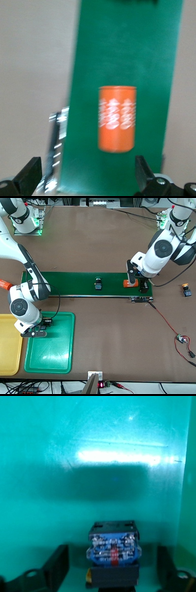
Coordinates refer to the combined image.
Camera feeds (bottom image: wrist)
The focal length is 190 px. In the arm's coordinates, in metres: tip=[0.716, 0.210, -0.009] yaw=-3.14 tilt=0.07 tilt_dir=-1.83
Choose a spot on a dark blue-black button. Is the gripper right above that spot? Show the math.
Dark blue-black button: at (113, 555)
Where the gripper would land: (114, 553)
Error right in the image: about 0.000 m
Error up in the image: about 0.013 m
Image right, in the arm's axes = (cos(yaw), sin(yaw)) = (cos(-3.14), sin(-3.14)) = (-1.000, -0.002)
Image up, in the arm's axes = (-sin(yaw), cos(yaw)) = (0.002, -1.000)
Move = error right * image right + error up * image up = 0.000 * (-1.000, -0.002) + 0.013 * (0.002, -1.000) = (0.000, -0.013) m
Goal = tip + move = (0.716, 0.210) + (0.000, -0.013) = (0.716, 0.197) m
Length of the move = sqrt(0.000^2 + (-0.013)^2) = 0.013 m
Lined up (within 0.02 m)? 0.013 < 0.02, so yes
